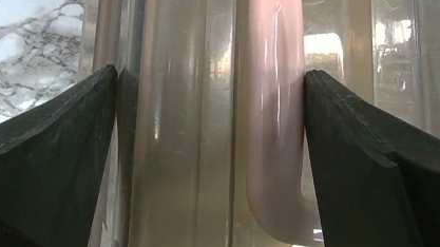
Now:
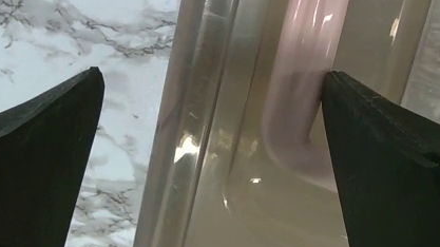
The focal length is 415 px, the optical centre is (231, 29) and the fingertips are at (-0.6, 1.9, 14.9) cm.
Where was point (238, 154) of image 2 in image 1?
[235, 242]
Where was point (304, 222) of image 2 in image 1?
out of view
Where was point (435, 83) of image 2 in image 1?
[395, 100]
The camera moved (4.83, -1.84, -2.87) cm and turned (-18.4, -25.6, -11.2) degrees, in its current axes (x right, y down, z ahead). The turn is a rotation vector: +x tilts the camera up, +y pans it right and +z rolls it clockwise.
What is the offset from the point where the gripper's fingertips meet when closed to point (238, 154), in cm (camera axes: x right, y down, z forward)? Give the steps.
Same point in image 1: (235, 242)
Lens distortion: small
Without the rotation = (235, 242) rotated by (18.4, 25.6, 11.2) degrees = (393, 118)
Disparity in x = 393 − 238 = 155 px
Pixels from centre = 393 − 231 = 162 px
Depth = (focal length × move right − pixels from centre × move ahead) ÷ disparity = (415 × 4.83 − 162 × (-2.87)) ÷ 155 = (2004.45 − (-464.94)) ÷ 155 = 2469.39 ÷ 155 = 15.9 cm
Right of the camera = (x − centre x) × depth ÷ focal length = (238 − 231) × 15.9 ÷ 415 = 0.3 cm
Down from the camera = (y − centre y) × depth ÷ focal length = (154 − 29) × 15.9 ÷ 415 = 4.8 cm
Offset = (right, down, depth) − fingertips = (0.3, 4.8, 15.9) − (-0.6, 1.9, 14.9) = (0.9, 2.9, 1.0) cm
Between the fingers? no
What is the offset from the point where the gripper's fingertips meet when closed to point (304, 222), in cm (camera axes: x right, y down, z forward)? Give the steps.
Same point in image 1: out of view, so can't triangulate
Depth by eye ≈ 15.8 cm
Right of the camera = (x − centre x) × depth ÷ focal length = (304 − 231) × 15.8 ÷ 415 = 2.8 cm
Down from the camera = (y − centre y) × depth ÷ focal length = (222 − 29) × 15.8 ÷ 415 = 7.3 cm
Offset = (right, down, depth) − fingertips = (2.8, 7.3, 15.8) − (-0.6, 1.9, 14.9) = (3.4, 5.4, 0.9) cm
Between the fingers? no
